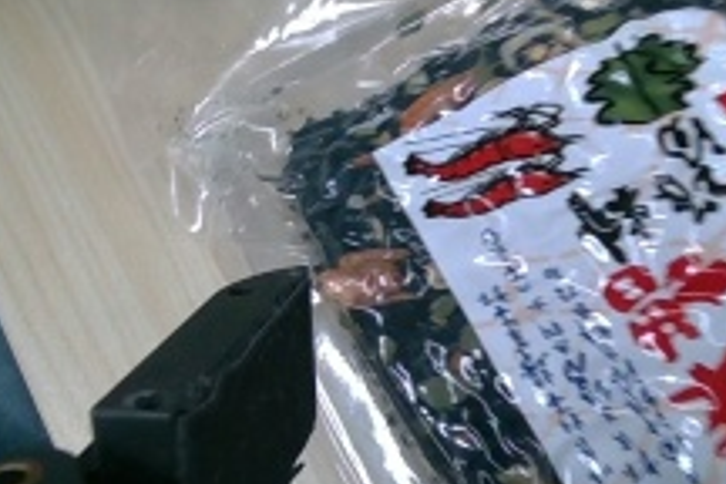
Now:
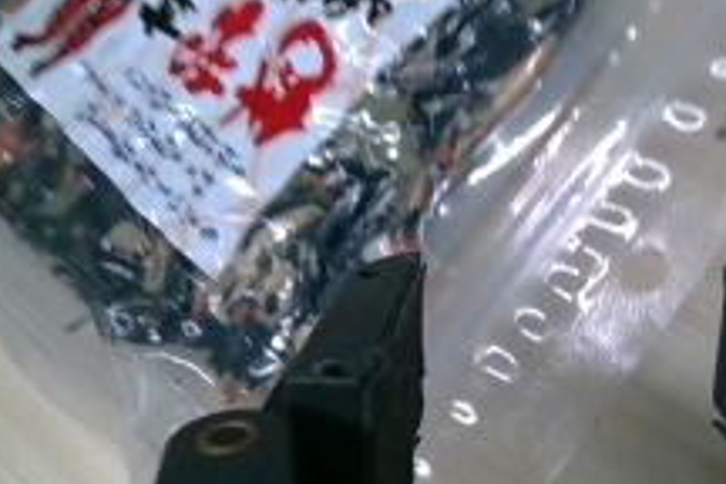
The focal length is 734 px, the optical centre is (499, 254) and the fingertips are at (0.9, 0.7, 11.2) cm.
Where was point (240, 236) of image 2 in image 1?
out of view
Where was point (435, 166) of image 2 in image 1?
out of view
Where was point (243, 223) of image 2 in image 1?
out of view
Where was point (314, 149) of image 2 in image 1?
out of view
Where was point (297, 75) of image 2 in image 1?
out of view
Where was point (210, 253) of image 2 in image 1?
out of view
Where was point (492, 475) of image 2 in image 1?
out of view
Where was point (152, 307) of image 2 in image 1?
out of view
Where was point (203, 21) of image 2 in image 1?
[657, 259]
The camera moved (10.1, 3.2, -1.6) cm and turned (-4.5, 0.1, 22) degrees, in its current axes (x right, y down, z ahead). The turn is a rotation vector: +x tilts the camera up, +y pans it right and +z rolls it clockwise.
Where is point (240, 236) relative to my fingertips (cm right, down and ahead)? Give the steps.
Match in image 1: out of view, so can't triangulate
Estimated depth ≈ 15.0 cm
Right of the camera = (x - centre x) × depth / focal length = (240 - 499) × 15.0 / 734 = -5.3 cm
Down from the camera = (y - centre y) × depth / focal length = (236 - 254) × 15.0 / 734 = -0.4 cm
From the fingertips = (right, down, depth) - fingertips = (-5.3, -0.4, 15.0) - (0.9, 0.7, 11.2) = (-6.2, -1.1, 3.8) cm
Would the fingertips close on that exact spot? no
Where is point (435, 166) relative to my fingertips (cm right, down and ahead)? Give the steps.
Match in image 1: out of view, so can't triangulate
Estimated depth ≈ 14.8 cm
Right of the camera = (x - centre x) × depth / focal length = (435 - 499) × 14.8 / 734 = -1.3 cm
Down from the camera = (y - centre y) × depth / focal length = (166 - 254) × 14.8 / 734 = -1.8 cm
From the fingertips = (right, down, depth) - fingertips = (-1.3, -1.8, 14.8) - (0.9, 0.7, 11.2) = (-2.2, -2.5, 3.6) cm
Would the fingertips close on that exact spot? no
